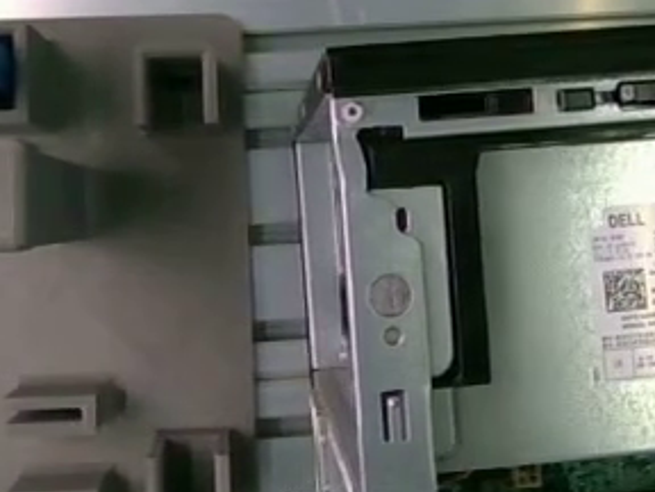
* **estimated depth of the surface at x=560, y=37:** 8in
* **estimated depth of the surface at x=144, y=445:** 14in
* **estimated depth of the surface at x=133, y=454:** 14in
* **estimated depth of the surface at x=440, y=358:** 8in
